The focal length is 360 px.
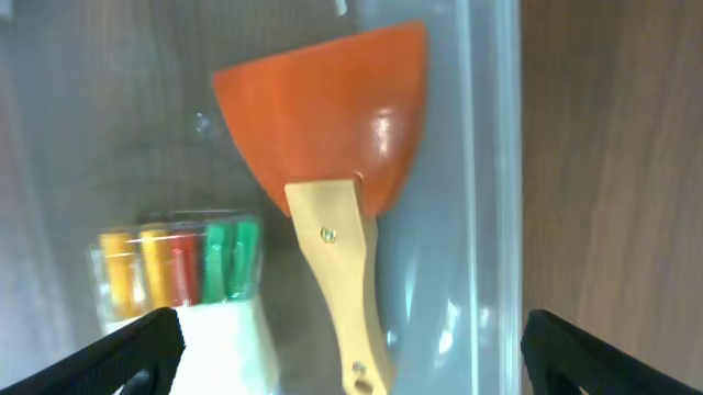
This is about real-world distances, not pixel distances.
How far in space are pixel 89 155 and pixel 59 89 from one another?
3.1 centimetres

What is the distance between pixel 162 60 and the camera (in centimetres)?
16.5

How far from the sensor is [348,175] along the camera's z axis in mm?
148

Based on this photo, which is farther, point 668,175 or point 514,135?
point 668,175

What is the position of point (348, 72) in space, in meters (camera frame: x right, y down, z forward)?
(0.000, -0.048, 0.140)

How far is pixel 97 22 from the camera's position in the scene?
0.157 meters

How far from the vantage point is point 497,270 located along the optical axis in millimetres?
222

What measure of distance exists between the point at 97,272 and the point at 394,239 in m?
0.151

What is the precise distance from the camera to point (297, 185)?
152mm

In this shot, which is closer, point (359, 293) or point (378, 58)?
point (378, 58)

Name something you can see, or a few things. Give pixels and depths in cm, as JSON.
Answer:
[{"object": "orange scraper", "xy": [330, 104], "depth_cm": 14.3}]

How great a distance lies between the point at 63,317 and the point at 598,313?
322mm

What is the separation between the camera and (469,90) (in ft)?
0.660

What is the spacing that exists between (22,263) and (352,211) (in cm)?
15.4

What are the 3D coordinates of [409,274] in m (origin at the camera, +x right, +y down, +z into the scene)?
(0.035, 0.046, 0.207)

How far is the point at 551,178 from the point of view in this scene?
22.4cm

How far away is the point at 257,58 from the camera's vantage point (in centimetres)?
17.4
